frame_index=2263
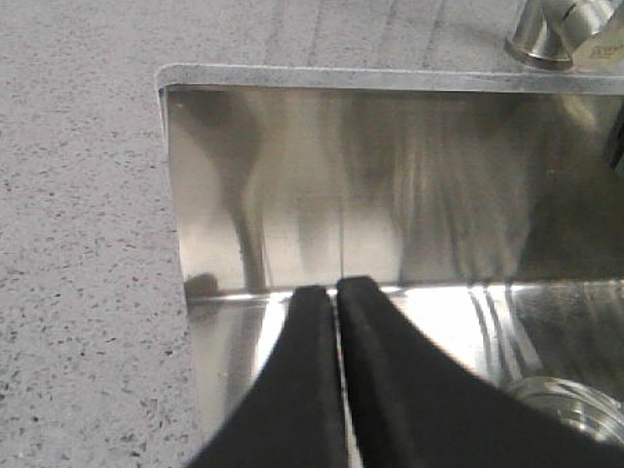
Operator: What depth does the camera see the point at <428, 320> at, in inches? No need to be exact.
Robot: 22 inches, roughly.
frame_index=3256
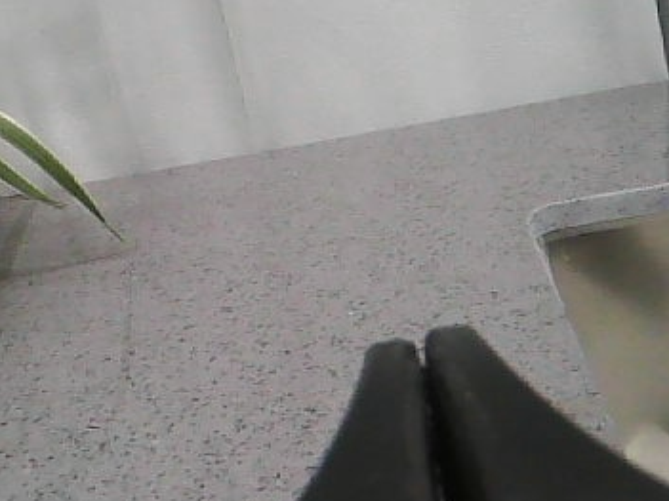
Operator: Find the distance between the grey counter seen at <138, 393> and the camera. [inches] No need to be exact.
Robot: Somewhere near 15 inches.
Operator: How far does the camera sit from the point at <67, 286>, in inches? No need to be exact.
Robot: Its depth is about 19 inches.
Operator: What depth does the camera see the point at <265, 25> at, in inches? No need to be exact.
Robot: Roughly 24 inches from the viewpoint.
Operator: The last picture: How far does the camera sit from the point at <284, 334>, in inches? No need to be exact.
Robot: Maybe 15 inches.
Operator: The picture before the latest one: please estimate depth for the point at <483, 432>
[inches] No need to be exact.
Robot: Somewhere near 3 inches.
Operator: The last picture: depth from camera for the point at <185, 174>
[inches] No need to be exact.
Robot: About 24 inches from the camera.
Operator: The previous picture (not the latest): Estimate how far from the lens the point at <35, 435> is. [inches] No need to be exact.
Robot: Roughly 8 inches.
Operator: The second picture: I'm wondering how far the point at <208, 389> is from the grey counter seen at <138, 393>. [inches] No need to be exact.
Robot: Best guess: 1 inch.
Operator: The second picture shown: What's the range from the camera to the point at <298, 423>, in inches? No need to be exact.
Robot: I'd say 13 inches.
